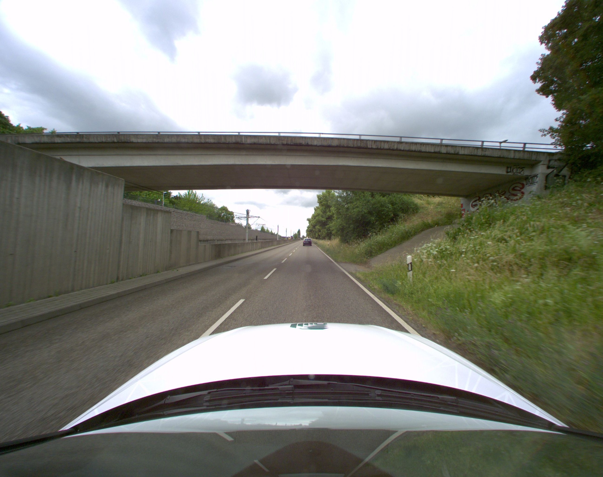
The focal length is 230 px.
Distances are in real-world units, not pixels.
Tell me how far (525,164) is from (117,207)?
16.9 meters

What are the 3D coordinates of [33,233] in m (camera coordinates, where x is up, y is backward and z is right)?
(0.08, -5.01, -6.04)

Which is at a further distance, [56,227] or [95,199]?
[95,199]

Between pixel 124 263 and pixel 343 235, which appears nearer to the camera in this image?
pixel 124 263

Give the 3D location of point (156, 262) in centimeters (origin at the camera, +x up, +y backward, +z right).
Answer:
(-102, -910, -602)

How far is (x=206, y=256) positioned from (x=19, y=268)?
892cm

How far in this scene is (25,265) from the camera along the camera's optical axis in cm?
487

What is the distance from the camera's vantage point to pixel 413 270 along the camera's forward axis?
6553 millimetres

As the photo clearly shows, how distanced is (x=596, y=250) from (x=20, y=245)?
11.1 metres

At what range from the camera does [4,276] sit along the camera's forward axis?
4.53 meters

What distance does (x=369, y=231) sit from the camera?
68.6 feet

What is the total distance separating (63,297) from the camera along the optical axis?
5.34m

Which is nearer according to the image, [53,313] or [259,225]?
[53,313]

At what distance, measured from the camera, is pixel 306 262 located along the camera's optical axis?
14.3 m

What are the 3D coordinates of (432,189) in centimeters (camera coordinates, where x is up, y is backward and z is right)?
(295, -1421, 799)

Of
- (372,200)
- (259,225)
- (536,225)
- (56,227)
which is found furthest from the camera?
(259,225)

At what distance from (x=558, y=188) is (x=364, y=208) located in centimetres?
1123

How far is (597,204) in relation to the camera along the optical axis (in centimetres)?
766

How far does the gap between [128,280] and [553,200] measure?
1445cm

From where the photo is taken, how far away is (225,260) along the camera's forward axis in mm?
14297

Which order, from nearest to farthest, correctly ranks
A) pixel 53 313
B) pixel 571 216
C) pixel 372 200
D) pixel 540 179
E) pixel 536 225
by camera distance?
pixel 53 313
pixel 536 225
pixel 571 216
pixel 540 179
pixel 372 200

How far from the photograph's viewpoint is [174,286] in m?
7.36

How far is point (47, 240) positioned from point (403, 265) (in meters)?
9.43
